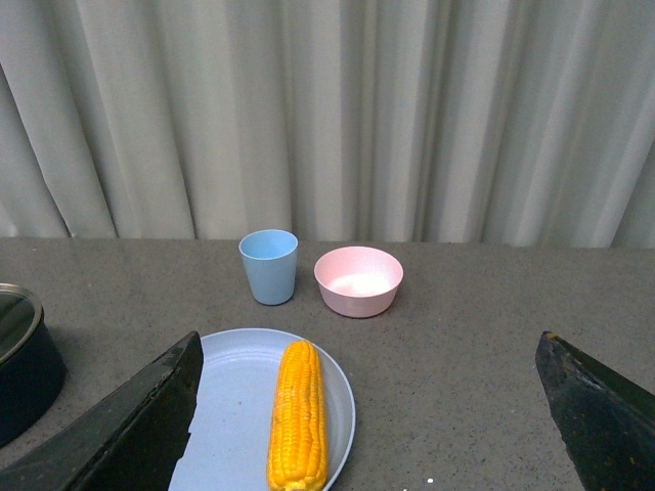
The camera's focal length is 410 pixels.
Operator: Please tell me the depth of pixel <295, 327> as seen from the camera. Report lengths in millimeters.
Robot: I'd estimate 516 millimeters.
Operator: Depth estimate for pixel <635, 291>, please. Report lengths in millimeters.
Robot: Looks like 579 millimeters.
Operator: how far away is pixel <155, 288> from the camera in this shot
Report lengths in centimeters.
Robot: Looks like 59.1 centimeters.
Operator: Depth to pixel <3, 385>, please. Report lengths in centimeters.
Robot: Somewhere near 36.1 centimeters.
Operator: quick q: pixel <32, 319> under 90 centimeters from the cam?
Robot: yes
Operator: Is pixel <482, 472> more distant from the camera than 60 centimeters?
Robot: no
